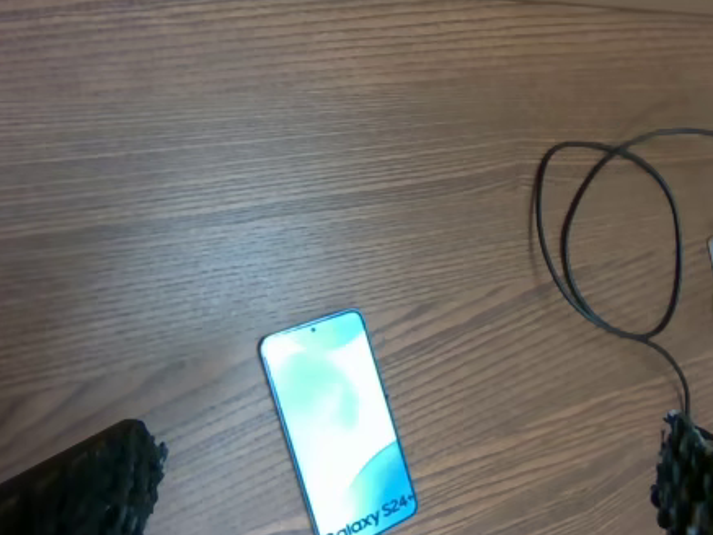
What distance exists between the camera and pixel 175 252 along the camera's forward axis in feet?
1.17

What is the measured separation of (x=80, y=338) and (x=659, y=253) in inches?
20.22

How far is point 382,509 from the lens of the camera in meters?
0.38

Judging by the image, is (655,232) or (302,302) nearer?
(302,302)

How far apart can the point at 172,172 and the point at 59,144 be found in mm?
64

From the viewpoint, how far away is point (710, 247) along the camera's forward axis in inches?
21.34

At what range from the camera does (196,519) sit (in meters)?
0.35

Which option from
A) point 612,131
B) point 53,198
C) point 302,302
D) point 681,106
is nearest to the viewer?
point 53,198

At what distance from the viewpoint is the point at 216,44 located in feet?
1.24

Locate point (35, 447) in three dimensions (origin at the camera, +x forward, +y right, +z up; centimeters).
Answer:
(32.1, -18.1, -10.2)

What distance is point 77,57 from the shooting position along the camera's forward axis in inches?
13.71

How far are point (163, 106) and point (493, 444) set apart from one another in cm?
35.2

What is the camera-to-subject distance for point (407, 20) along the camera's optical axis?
0.44 meters

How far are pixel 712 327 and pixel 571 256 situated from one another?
8.22 inches

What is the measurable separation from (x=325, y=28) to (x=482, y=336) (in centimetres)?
27.3

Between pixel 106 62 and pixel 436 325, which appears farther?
pixel 436 325

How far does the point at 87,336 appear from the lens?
13.19 inches

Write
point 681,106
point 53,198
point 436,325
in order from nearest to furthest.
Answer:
1. point 53,198
2. point 436,325
3. point 681,106

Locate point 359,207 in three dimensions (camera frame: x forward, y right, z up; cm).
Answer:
(40.5, 0.4, 4.5)

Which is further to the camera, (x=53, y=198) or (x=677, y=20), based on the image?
(x=677, y=20)

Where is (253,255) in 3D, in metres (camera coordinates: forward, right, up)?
(0.374, -0.069, 0.008)

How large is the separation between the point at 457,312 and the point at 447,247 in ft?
0.18

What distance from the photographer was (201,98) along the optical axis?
372 millimetres
